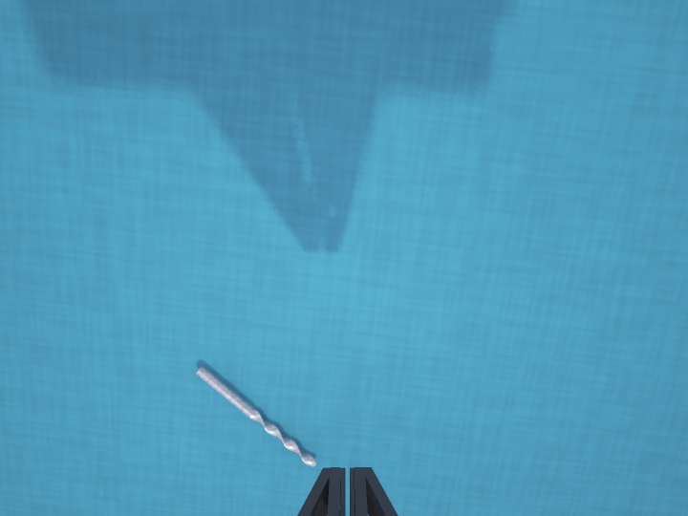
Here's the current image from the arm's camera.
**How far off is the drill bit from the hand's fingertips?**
0.065 m

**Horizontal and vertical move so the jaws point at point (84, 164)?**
left 0.079 m and up 0.062 m

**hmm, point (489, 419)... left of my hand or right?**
right

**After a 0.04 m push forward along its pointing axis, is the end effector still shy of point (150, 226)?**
yes

